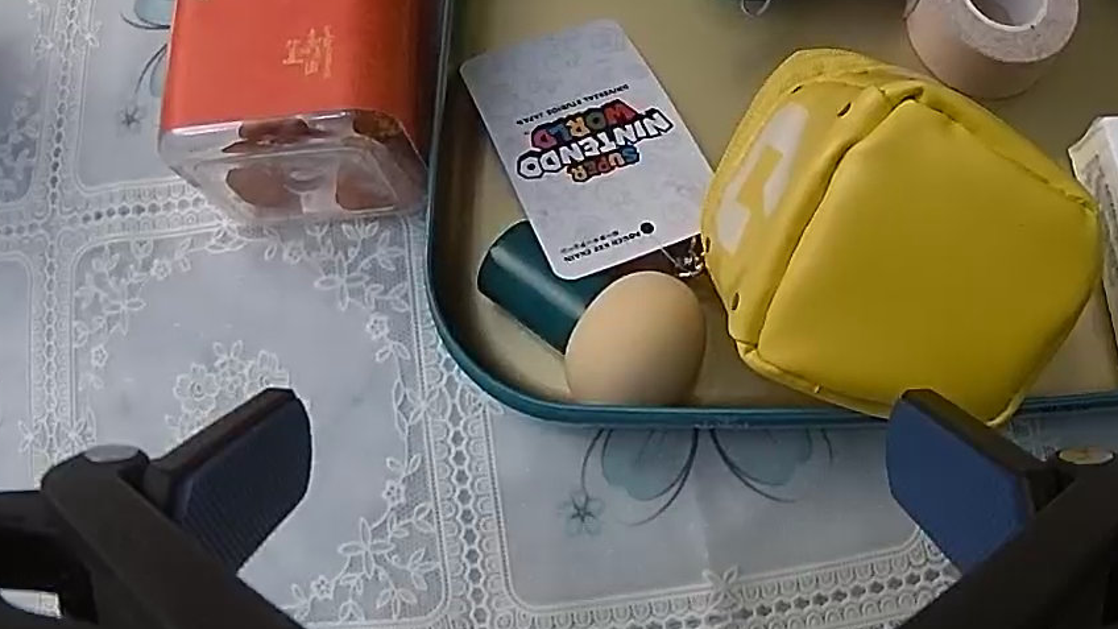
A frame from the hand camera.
Query: When shrinking the frame from the right edge only, which survives the crop longest, the yellow cube pouch or the beige sponge egg at pixel (637, 339)?
Result: The beige sponge egg.
Query: Reading the objects left to right like words in a sentence, does the yellow cube pouch come after or before the beige sponge egg at pixel (637, 339)?
Result: After.
Query: If you slide a card upward over the picture from the bottom, which of the beige sponge egg at pixel (637, 339) or the yellow cube pouch disappears later?
Result: The yellow cube pouch.
